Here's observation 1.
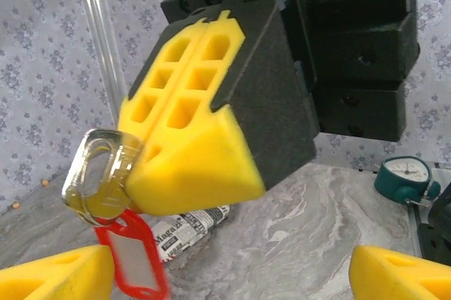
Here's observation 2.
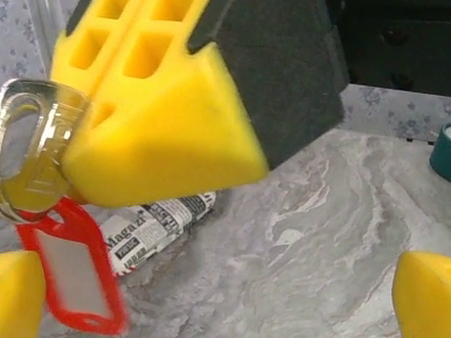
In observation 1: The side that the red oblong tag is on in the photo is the left.
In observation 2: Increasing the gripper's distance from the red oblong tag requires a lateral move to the right.
